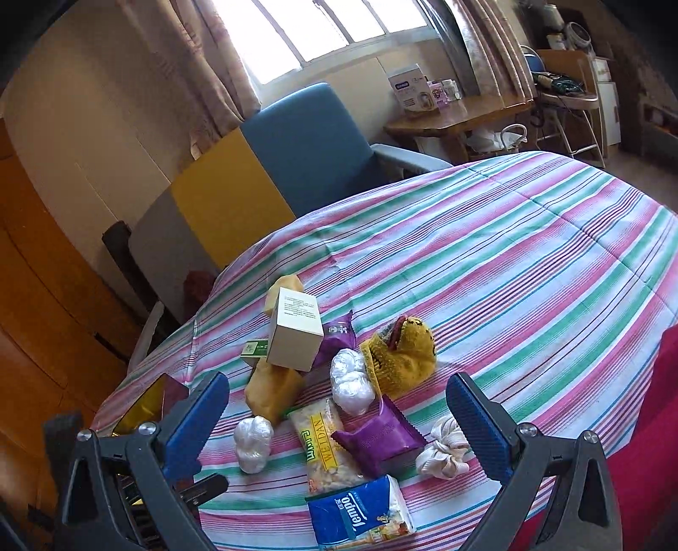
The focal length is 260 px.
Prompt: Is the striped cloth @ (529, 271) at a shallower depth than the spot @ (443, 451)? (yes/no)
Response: No.

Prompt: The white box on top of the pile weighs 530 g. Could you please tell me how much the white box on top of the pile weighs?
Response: 530 g

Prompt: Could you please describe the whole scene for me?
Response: A cluster of small items, including boxes, purple packets, white bundles and a yellow knitted item, sits on a multicoloured striped cloth between two gripper fingers. Behind it are a chair with blue, yellow and grey panels, a curtained window and a small wooden table with things on it.

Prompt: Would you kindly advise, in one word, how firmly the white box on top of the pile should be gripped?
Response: Gently

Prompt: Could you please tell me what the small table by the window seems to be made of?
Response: Brown wood

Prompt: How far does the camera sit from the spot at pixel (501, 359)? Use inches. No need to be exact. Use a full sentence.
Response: The distance between the camera and the spot at pixel (501, 359) comes out to 8 inches.

